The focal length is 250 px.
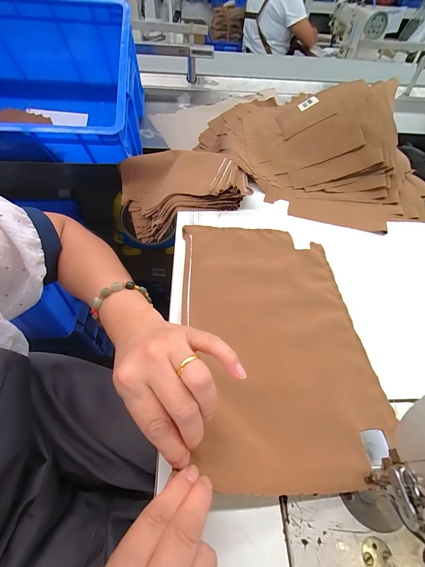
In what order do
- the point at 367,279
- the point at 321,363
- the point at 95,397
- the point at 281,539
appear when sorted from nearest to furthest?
the point at 281,539 < the point at 321,363 < the point at 95,397 < the point at 367,279

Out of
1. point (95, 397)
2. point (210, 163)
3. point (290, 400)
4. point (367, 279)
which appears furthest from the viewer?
point (210, 163)

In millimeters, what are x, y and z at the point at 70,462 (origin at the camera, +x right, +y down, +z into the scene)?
(-183, 231, 318)

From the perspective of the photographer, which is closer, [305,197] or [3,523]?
[3,523]

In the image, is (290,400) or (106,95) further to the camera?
(106,95)

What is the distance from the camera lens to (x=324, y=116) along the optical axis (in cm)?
52.5

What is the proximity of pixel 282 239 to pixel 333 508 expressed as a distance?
34.7 cm

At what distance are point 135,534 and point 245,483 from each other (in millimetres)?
95

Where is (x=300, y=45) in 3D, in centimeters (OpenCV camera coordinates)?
(59.5, -160.4, 166.4)

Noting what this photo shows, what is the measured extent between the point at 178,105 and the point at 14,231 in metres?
0.679

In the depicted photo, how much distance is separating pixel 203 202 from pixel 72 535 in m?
0.512

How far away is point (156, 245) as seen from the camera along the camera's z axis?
0.908m

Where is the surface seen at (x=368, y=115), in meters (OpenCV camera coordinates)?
(0.304, -0.327, 0.480)

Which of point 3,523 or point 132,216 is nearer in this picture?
point 3,523

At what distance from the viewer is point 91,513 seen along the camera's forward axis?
328 mm

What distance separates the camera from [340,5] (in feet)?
4.716

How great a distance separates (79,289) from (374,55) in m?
1.703

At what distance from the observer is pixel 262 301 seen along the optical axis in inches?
13.60

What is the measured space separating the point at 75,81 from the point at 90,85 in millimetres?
44

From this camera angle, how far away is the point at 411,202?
49.3cm

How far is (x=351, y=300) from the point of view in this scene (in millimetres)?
493

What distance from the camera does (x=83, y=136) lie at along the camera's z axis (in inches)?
19.57

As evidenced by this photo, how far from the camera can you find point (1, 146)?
0.514 metres
